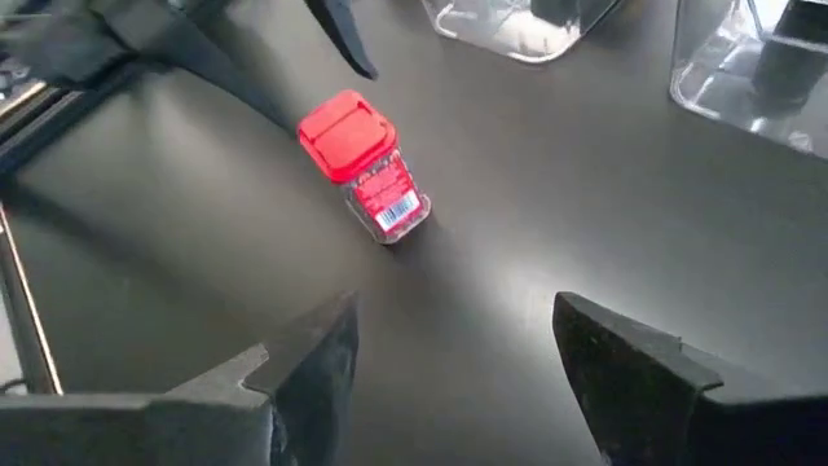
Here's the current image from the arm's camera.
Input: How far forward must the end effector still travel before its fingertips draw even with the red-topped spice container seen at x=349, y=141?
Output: Close to 156 millimetres.
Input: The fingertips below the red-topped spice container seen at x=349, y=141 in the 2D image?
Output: Yes.
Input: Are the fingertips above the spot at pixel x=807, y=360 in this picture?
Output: Yes.
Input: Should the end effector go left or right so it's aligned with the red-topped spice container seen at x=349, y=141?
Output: I'd say left.
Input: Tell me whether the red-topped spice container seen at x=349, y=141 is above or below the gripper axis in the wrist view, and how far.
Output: Offset is 21 millimetres up.
